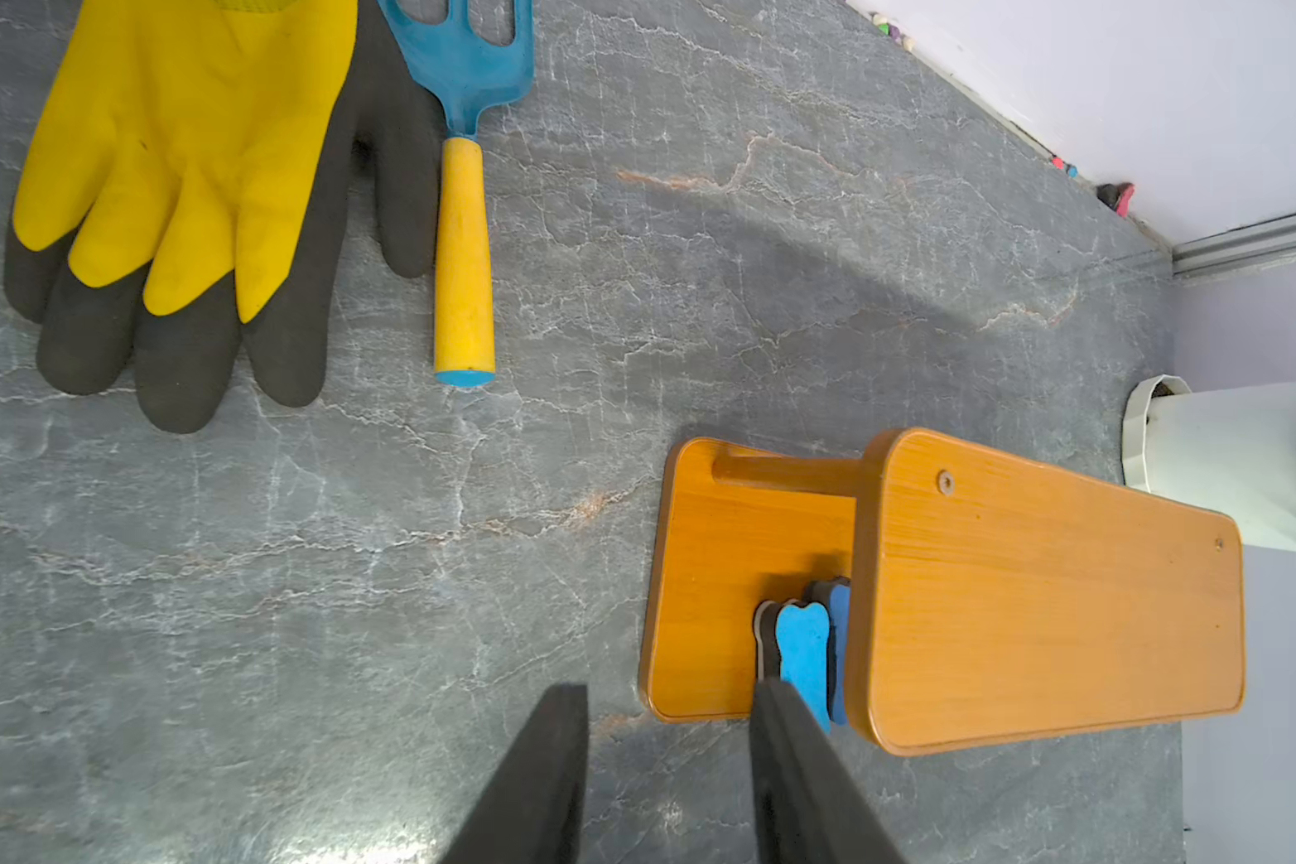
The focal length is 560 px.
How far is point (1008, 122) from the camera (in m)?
0.53
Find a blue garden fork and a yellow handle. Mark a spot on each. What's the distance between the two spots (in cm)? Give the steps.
Blue garden fork: pixel (479, 76), depth ≈ 26.0 cm
Yellow handle: pixel (463, 280), depth ≈ 23.7 cm
Gap in the image plane ≈ 9.4 cm
Depth gap = 26.0 − 23.7 = 2.3 cm
Distance = √(gap in the image plane² + depth gap²) = √(9.4² + 2.3²) = 9.7 cm
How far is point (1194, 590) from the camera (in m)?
0.28
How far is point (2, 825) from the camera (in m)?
0.18
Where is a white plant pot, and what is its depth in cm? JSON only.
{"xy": [1213, 449], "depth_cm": 49.8}
